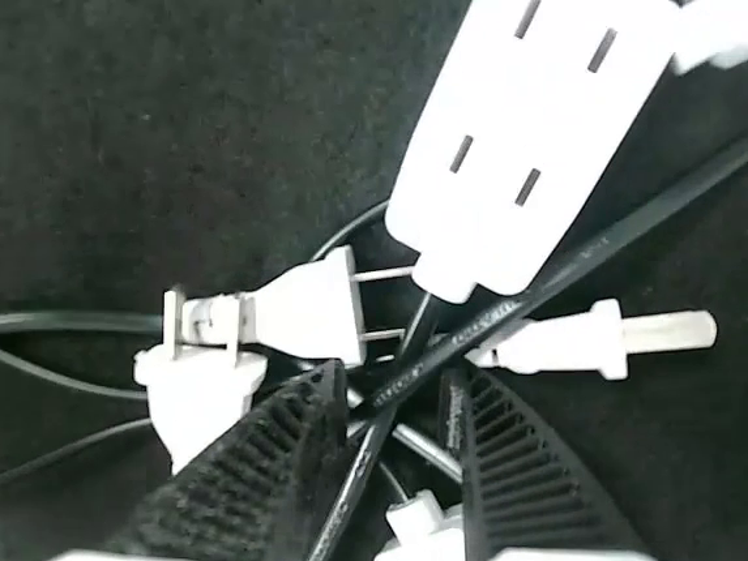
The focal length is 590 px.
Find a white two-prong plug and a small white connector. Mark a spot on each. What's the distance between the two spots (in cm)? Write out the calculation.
White two-prong plug: pixel (201, 388), depth ≈ 12.6 cm
Small white connector: pixel (306, 313), depth ≈ 12.3 cm
Difference across the image ≈ 2.8 cm
Depth difference = 12.6 - 12.3 = 0.3 cm
Total distance = √(difference across the image² + depth difference²) = √(2.8² + 0.3²) = 2.8 cm
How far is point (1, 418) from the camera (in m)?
0.15
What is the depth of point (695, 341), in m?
0.12
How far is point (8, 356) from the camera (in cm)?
14.6
